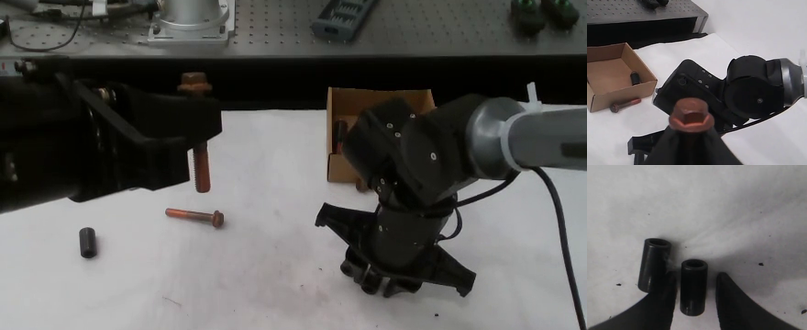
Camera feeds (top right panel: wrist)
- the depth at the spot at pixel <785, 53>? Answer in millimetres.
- Roughly 784 millimetres from the viewpoint.
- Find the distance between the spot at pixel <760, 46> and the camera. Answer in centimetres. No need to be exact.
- Its depth is about 84 centimetres.
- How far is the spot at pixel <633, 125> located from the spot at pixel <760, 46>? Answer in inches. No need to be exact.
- My estimate is 21 inches.
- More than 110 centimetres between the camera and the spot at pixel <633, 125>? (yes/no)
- no
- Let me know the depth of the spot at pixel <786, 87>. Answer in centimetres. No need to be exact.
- 28 centimetres or so.
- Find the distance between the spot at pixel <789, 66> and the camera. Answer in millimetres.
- I'd say 292 millimetres.
